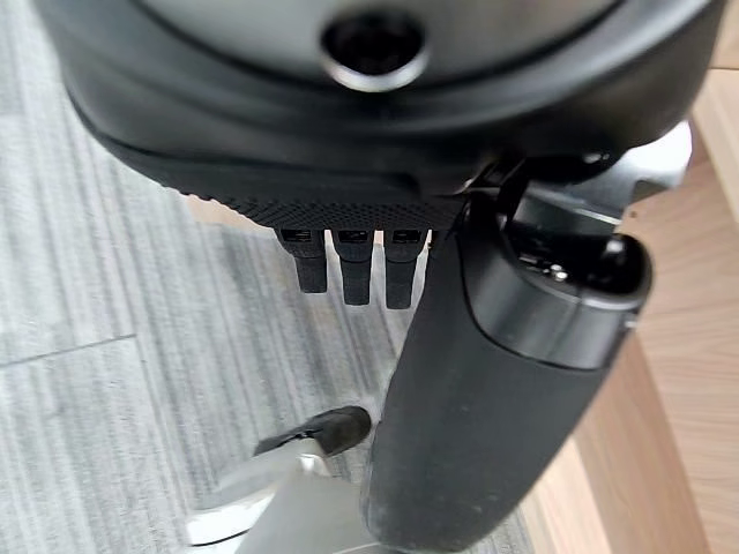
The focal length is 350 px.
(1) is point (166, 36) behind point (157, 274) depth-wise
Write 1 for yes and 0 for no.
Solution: 0
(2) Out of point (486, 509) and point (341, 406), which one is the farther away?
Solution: Point (341, 406).
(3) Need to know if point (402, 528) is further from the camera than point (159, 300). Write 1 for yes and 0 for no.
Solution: 0
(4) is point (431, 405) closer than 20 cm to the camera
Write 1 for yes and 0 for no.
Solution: 1
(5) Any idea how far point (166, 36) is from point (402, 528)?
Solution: 9.8 cm.
